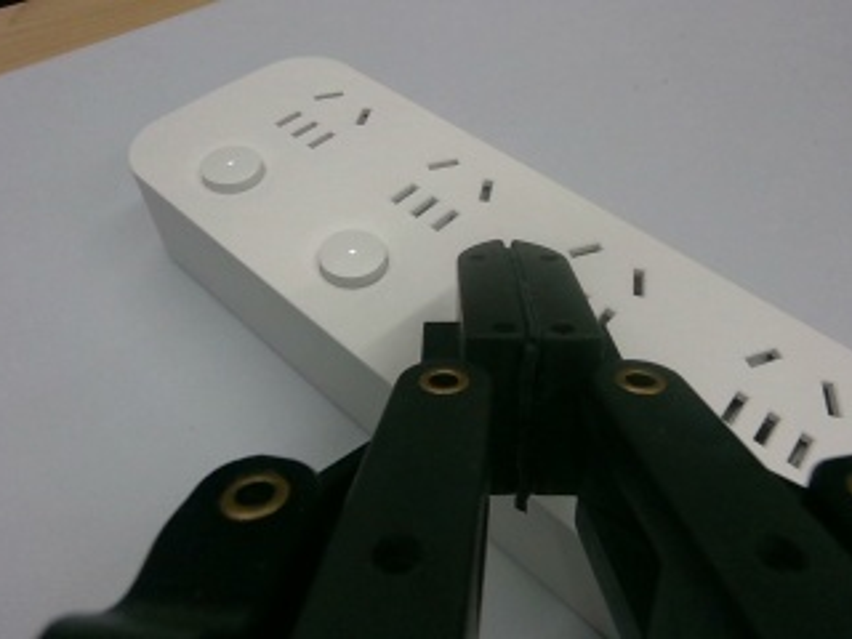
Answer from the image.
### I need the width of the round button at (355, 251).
1.5 cm.

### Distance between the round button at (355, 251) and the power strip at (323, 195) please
2.2 cm.

